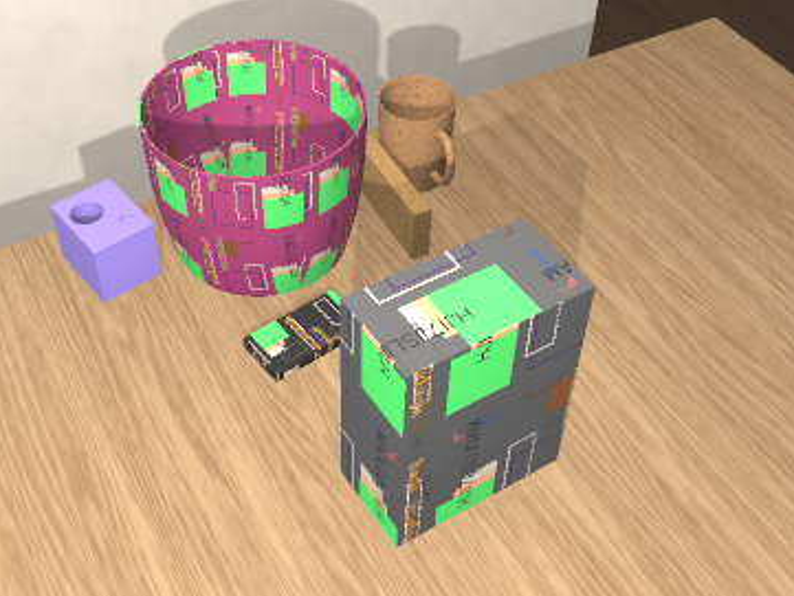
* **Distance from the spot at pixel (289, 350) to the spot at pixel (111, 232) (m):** 0.212
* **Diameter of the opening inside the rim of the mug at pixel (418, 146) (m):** 0.081
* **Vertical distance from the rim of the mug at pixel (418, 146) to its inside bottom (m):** 0.096
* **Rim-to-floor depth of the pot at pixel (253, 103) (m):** 0.167
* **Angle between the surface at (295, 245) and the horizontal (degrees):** 83
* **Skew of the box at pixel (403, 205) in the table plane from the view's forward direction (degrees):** 29
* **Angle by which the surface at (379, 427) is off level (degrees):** 90
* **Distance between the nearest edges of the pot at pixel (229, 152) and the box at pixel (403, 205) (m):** 0.021
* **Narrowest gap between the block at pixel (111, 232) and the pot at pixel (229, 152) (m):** 0.011
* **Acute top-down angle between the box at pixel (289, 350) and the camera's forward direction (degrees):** 49
